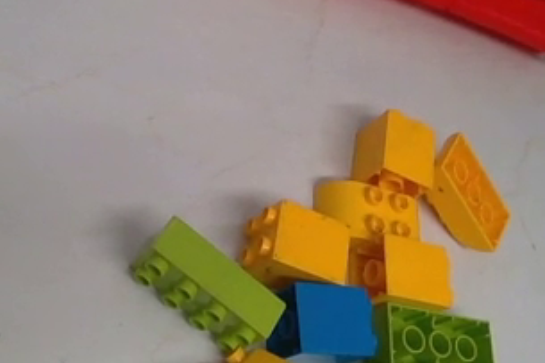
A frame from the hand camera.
Input: How big is the lime green lego at (192, 274) along its longest side?
Output: 62 mm
Input: I'd like the distance from the camera to the lime green lego at (192, 274).
Output: 298 mm
